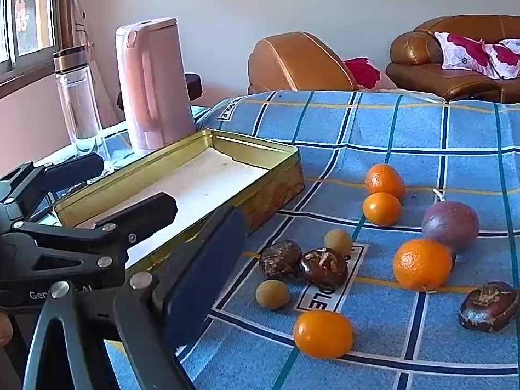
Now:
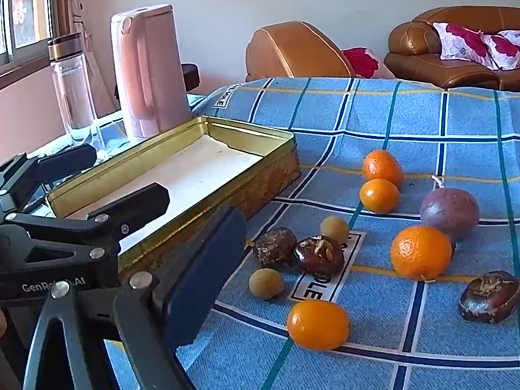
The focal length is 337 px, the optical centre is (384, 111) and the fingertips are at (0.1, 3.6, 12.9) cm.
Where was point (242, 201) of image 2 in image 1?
[247, 214]
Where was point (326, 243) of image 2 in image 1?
[330, 255]
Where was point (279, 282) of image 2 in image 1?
[285, 293]
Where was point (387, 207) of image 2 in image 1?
[389, 219]
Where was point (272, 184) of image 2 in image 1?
[276, 197]
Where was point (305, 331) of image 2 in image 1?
[310, 340]
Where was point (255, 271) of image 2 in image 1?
[262, 282]
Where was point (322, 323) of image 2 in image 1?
[326, 332]
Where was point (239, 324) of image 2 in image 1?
[246, 334]
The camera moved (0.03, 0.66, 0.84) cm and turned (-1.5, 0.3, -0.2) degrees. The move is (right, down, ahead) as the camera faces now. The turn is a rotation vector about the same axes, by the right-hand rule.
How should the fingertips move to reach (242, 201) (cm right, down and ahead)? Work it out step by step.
Match in image 1: (247, 214)
Lens distortion: too large to triangulate
Estimated depth ~ 30.6 cm
Right of the camera ~ -14.1 cm
Down from the camera ~ 8.9 cm
Offset = (right, down, depth) - fingertips = (-14.1, 8.9, 30.6) - (0.1, 3.6, 12.9) = (-14.2, 5.3, 17.7) cm
Is that point where the fingertips would close? no
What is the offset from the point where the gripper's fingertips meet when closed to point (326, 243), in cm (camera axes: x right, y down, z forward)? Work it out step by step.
Match in image 1: (330, 255)
Lens distortion: too large to triangulate
Estimated depth ~ 24.9 cm
Right of the camera ~ -4.6 cm
Down from the camera ~ 10.4 cm
Offset = (right, down, depth) - fingertips = (-4.6, 10.4, 24.9) - (0.1, 3.6, 12.9) = (-4.7, 6.8, 12.0) cm
Is that point where the fingertips would close? no
